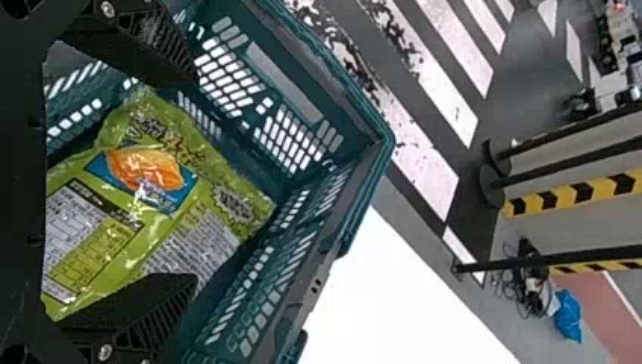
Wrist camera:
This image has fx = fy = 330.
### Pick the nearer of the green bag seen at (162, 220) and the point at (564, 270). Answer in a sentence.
Of the green bag seen at (162, 220) and the point at (564, 270), nearest the camera position is the green bag seen at (162, 220).

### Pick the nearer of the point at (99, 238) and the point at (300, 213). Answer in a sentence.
Of the point at (99, 238) and the point at (300, 213), nearest the camera position is the point at (99, 238).

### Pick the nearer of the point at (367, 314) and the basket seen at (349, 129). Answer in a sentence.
Of the point at (367, 314) and the basket seen at (349, 129), nearest the camera position is the basket seen at (349, 129).

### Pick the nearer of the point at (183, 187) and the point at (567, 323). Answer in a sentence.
Of the point at (183, 187) and the point at (567, 323), nearest the camera position is the point at (183, 187).

